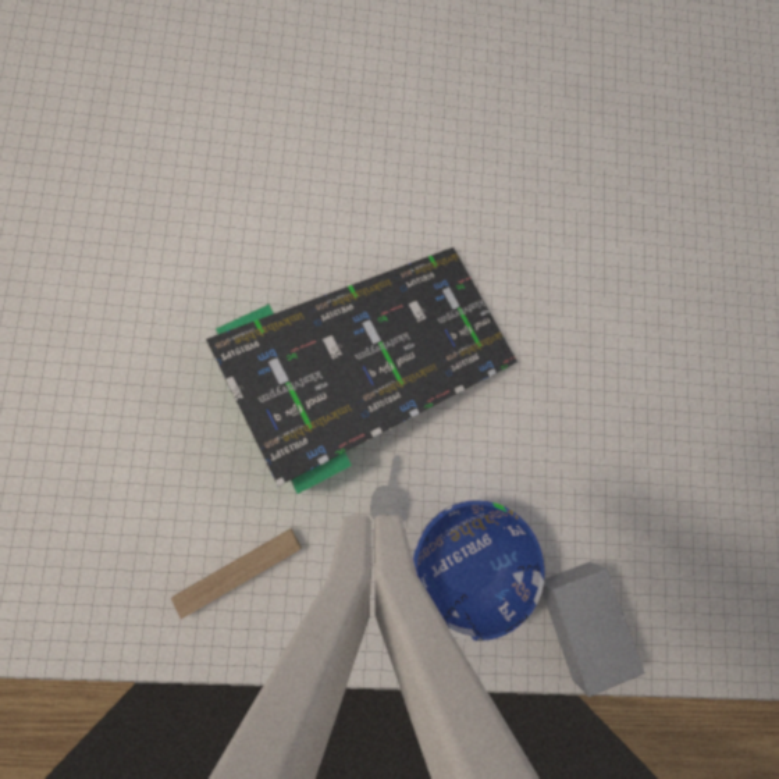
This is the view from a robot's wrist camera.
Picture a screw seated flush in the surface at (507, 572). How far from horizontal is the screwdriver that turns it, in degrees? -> About 49°
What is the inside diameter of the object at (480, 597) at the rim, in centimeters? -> About 8.3 centimeters
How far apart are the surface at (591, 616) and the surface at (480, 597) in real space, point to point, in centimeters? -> About 7.5 centimeters
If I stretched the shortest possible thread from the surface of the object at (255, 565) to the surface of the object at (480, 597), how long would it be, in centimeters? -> About 7.8 centimeters
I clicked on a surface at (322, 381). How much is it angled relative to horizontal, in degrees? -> About 13°
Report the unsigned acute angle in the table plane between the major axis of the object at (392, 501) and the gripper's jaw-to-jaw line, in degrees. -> About 80°
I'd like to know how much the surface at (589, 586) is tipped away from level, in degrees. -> About 1°
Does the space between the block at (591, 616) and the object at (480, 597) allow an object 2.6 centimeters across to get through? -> No
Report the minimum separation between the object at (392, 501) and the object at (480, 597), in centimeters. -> About 2.0 centimeters
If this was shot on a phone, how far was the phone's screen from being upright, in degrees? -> About 80°
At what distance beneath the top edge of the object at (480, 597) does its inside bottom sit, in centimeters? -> About 3.0 centimeters
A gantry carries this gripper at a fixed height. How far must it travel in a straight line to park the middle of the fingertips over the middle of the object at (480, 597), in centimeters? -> About 9.6 centimeters
